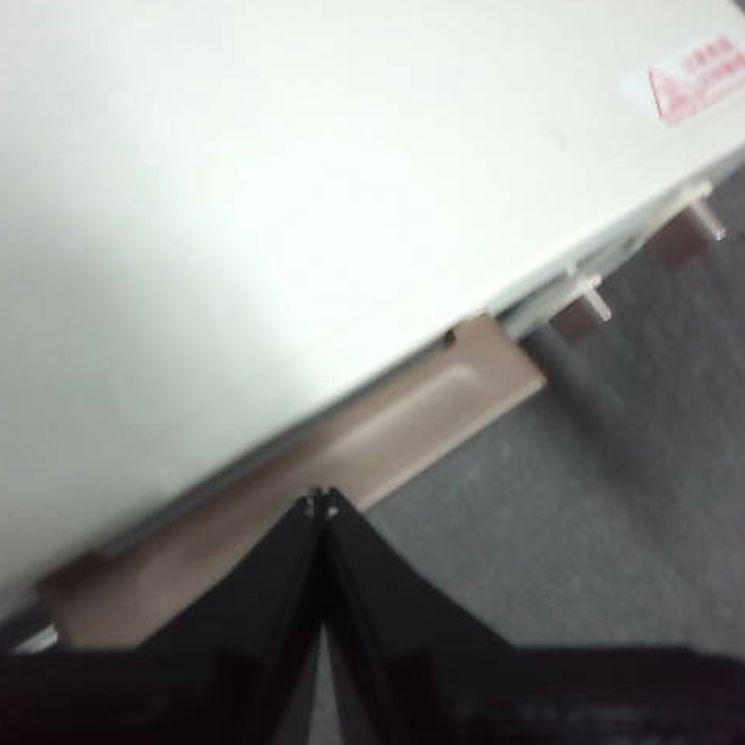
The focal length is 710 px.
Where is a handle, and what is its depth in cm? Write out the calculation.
Position in the image: (434, 423)
Endpoints: (61, 636), (520, 351)
Span in pixels = √((520 − 61)² + (636 − 351)²) = 540 px
Physical span ≈ 13.4 cm
Distance = focal length × physical span / span in pixels = 710 × 13.4 / 540 = 17.6 cm
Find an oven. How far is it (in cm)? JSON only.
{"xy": [200, 225], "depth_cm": 18.0}
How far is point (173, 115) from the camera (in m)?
0.19
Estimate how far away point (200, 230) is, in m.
0.18
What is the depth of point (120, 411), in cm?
16.2
